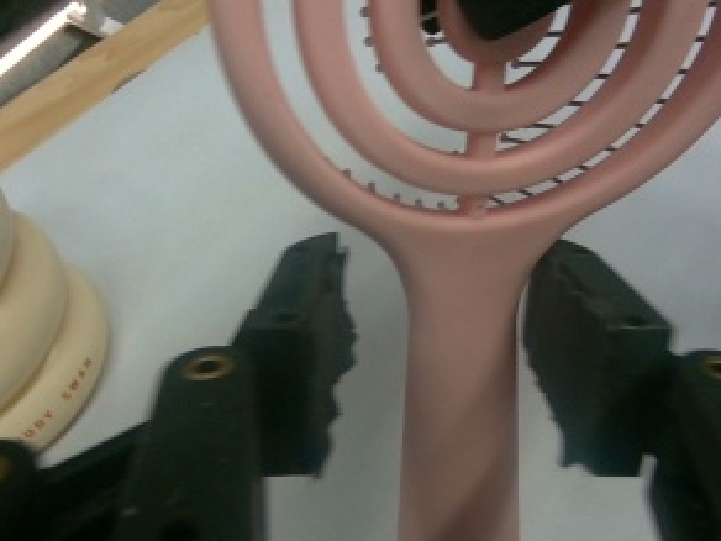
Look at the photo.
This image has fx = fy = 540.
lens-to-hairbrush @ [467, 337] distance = 10 centimetres
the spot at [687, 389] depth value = 7 centimetres
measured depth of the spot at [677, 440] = 7 centimetres
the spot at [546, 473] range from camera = 19 centimetres
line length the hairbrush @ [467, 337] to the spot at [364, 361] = 13 centimetres
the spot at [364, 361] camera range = 23 centimetres
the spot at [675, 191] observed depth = 26 centimetres
